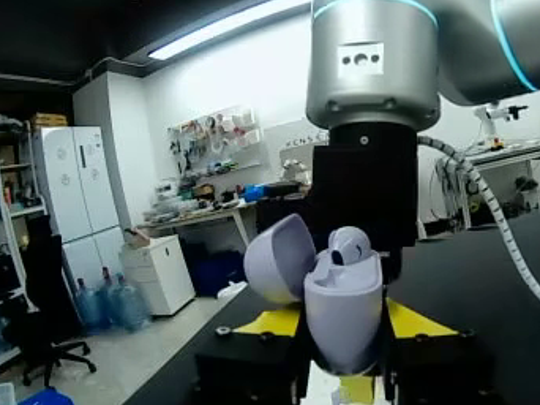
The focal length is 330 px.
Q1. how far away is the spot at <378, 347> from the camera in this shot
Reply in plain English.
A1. By my estimate, the spot at <378, 347> is 0.10 m from the camera.

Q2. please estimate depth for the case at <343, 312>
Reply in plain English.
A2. Looking through the camera, the case at <343, 312> is about 0.09 m away.

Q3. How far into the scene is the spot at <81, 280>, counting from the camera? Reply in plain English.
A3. Looking through the camera, the spot at <81, 280> is about 2.68 m away.

